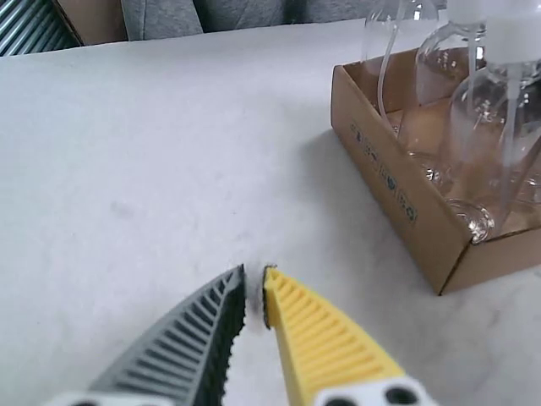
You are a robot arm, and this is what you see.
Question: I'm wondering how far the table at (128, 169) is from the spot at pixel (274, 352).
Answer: 197 millimeters

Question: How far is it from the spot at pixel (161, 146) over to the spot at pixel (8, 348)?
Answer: 185 millimeters

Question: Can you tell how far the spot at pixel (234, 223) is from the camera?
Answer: 270 millimeters

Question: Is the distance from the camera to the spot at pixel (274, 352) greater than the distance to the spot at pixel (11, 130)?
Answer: No

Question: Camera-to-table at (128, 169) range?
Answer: 318 millimeters

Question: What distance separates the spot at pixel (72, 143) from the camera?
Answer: 347 millimeters

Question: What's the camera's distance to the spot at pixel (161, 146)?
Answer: 336 millimeters

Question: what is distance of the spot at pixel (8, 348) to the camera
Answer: 221 millimeters

